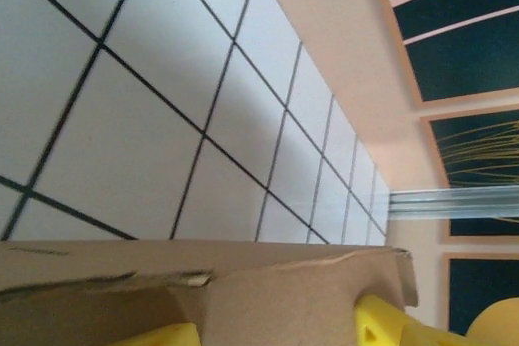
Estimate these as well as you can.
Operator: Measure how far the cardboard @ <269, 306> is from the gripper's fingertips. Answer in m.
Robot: roughly 0.027 meters
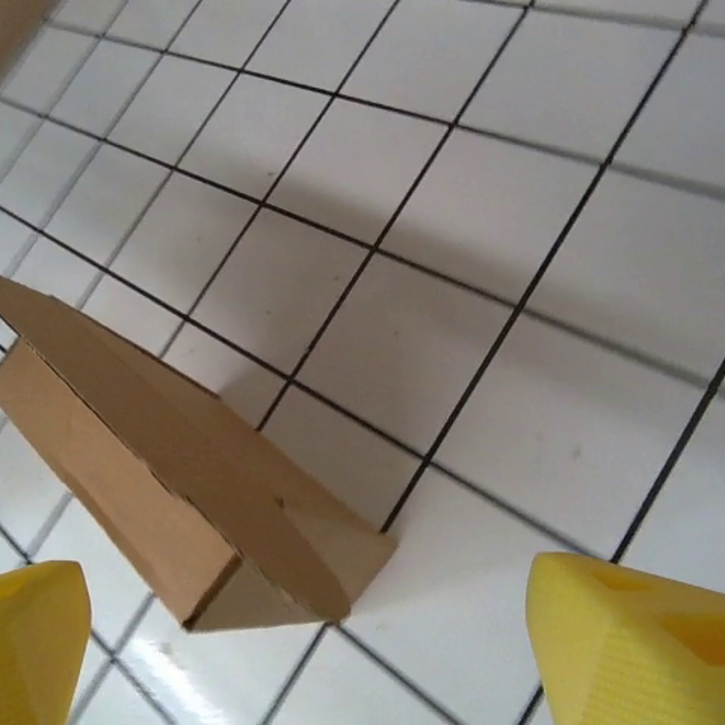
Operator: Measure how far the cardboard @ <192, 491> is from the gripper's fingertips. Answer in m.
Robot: roughly 0.066 meters
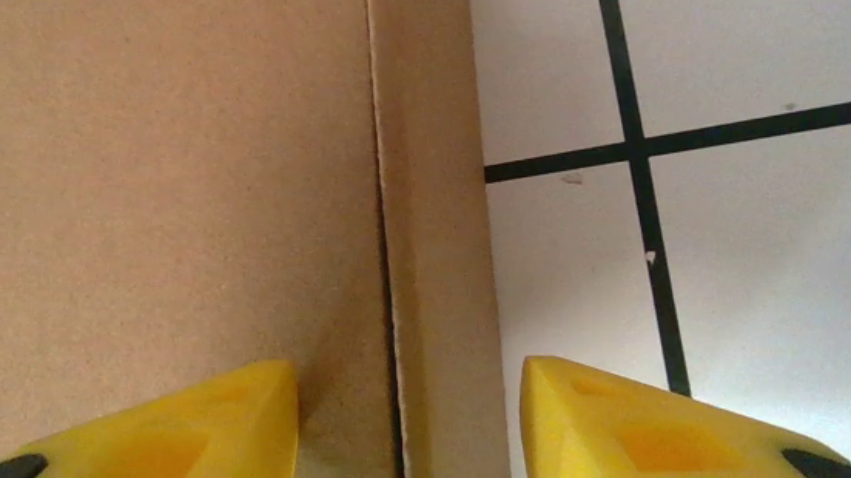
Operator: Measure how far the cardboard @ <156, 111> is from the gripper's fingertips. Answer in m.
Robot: roughly 0.062 meters
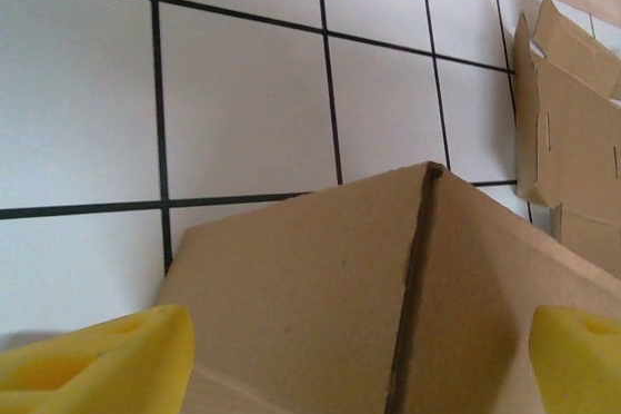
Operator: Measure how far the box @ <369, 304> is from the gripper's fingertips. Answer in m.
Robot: roughly 0.010 meters
